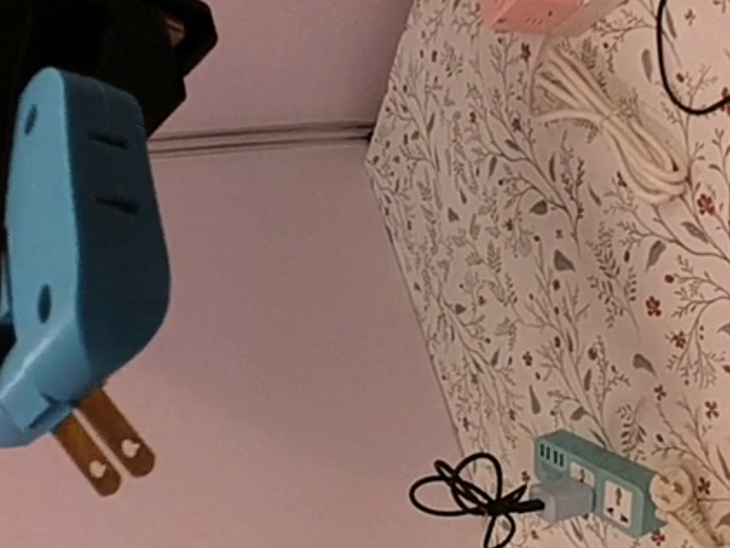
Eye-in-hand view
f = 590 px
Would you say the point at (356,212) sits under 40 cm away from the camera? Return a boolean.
false
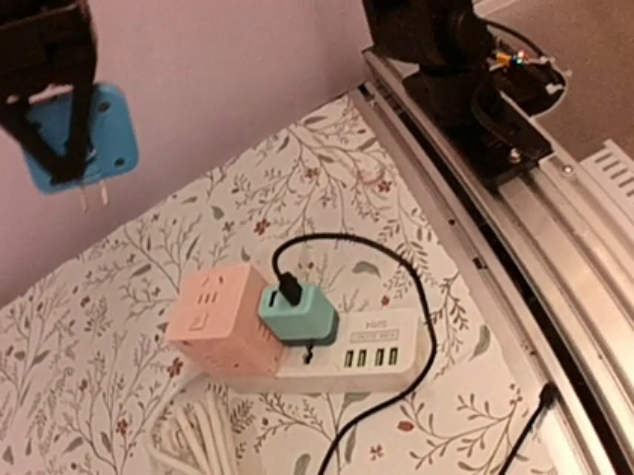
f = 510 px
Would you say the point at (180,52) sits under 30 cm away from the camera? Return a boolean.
false
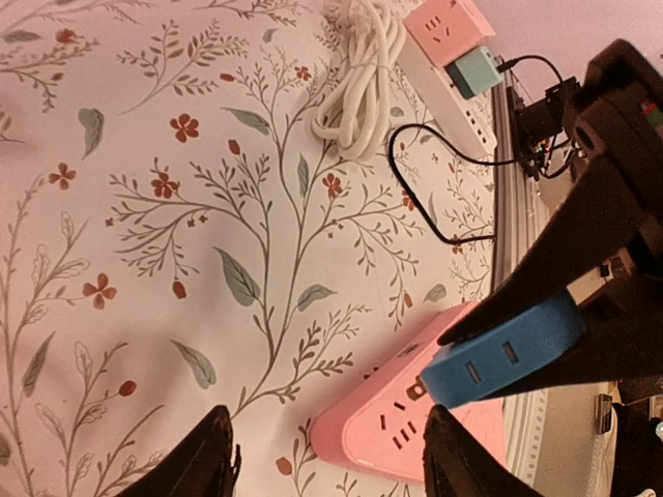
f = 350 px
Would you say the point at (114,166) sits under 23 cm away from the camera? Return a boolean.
true
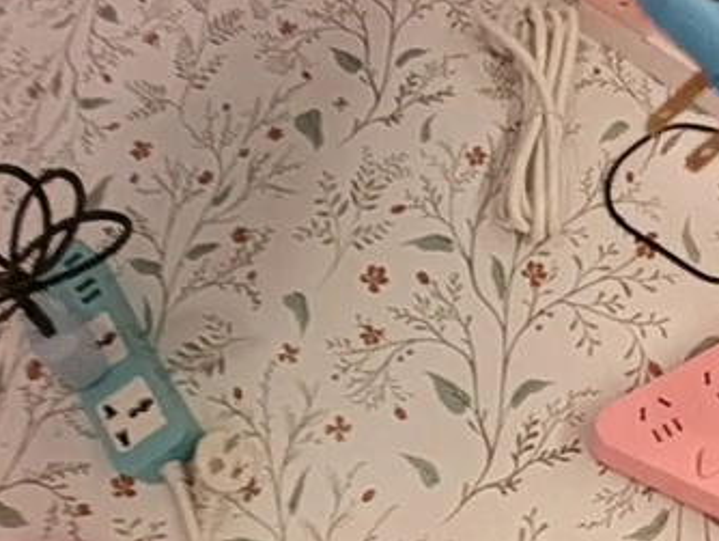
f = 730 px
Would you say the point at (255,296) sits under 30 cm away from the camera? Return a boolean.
false
